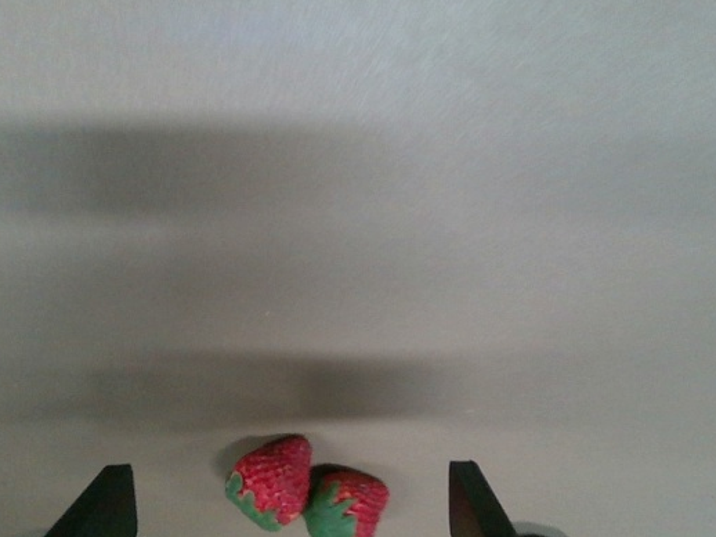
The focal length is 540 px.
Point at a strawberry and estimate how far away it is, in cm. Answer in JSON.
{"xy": [267, 485], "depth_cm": 20.9}
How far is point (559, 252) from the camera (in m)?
0.202
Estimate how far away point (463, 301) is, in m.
0.206
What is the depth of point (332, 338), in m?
0.208
